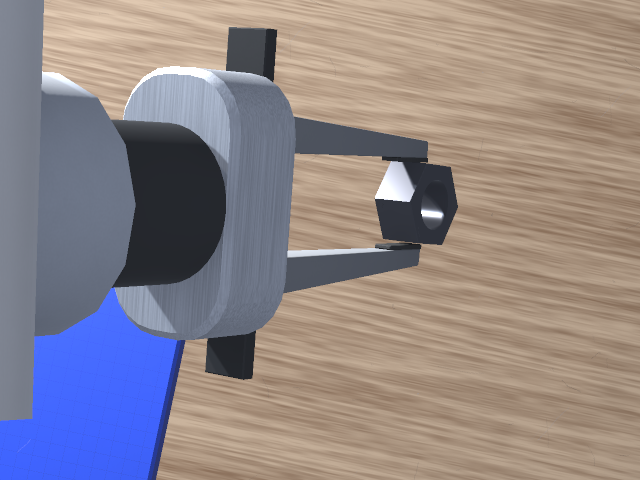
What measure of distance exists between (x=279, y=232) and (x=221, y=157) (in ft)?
0.118

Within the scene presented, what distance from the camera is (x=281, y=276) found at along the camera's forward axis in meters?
0.538

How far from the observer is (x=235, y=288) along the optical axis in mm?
519

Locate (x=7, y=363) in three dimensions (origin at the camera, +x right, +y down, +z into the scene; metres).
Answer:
(-0.079, 0.031, 0.403)

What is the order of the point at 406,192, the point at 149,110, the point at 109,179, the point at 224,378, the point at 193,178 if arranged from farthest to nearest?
the point at 224,378 > the point at 406,192 > the point at 149,110 > the point at 193,178 > the point at 109,179

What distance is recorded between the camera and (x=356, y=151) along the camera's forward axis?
59.9 centimetres

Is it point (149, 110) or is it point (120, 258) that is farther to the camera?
point (149, 110)

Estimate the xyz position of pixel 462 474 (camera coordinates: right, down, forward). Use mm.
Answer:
(137, 226, 1543)

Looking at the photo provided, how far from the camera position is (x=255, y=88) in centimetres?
52.8

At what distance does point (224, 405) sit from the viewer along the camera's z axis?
155.0 centimetres

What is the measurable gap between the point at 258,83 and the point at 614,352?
3.530 feet

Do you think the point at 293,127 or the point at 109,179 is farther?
the point at 293,127

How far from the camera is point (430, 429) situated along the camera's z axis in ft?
5.074

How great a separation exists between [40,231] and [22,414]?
0.050 meters

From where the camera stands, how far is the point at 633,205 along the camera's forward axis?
5.128ft

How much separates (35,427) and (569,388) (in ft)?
2.566

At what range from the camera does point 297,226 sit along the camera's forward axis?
1563mm
